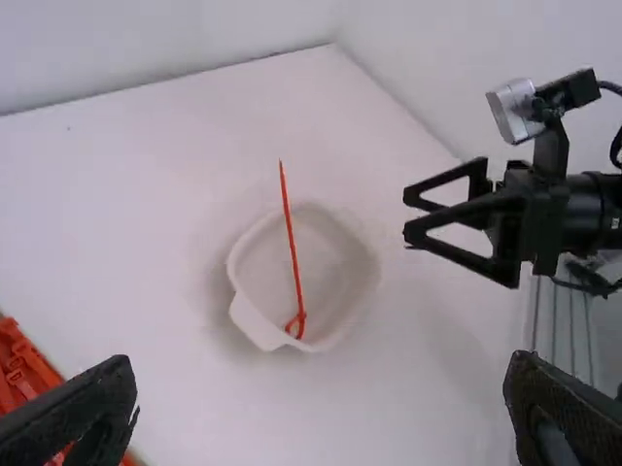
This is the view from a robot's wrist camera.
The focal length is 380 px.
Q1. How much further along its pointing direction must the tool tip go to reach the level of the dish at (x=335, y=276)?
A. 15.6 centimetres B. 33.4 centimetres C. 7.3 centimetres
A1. B. 33.4 centimetres

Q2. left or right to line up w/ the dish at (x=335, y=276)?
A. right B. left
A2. A. right

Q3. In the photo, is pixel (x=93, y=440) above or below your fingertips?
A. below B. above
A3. A. below

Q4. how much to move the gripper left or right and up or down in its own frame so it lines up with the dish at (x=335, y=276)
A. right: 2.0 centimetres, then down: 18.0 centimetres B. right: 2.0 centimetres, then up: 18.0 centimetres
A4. A. right: 2.0 centimetres, then down: 18.0 centimetres

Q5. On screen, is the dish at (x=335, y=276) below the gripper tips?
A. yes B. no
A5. B. no

